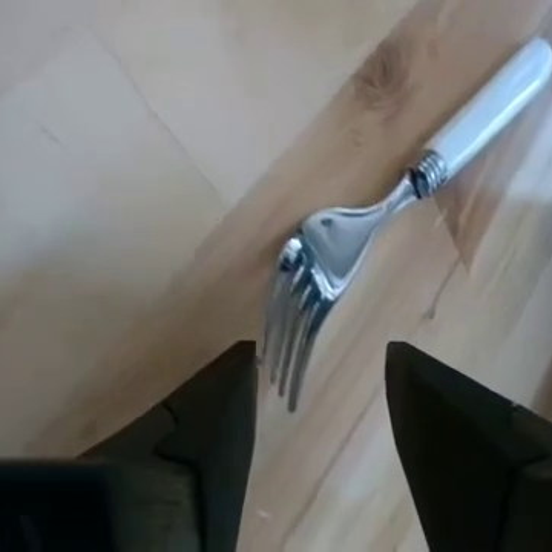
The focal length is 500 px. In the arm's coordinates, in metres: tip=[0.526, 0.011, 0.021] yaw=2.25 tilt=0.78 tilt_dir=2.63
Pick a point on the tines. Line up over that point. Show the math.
Tines: pixel (292, 325)
Spot straight below the gripper: (275, 349)
Error right in the image ≈ 0.004 m
Error up in the image ≈ 0.005 m
Image right, in the arm's axes = (cos(yaw), sin(yaw)) = (cos(2.25), sin(2.25)) = (-0.628, 0.778)
Image up, in the arm's axes = (-sin(yaw), cos(yaw)) = (-0.778, -0.628)
Move = error right · image right + error up · image up = 0.004 · (-0.628, 0.778) + 0.005 · (-0.778, -0.628) = (-0.006, 0.000) m
Goal = tip + move = (0.526, 0.011) + (-0.006, 0.000) = (0.520, 0.011) m
Length of the move = √((-0.006)² + 0.000²) = 0.006 m
Lined up before moving (within 0.02 m)? 0.006 < 0.02, so yes
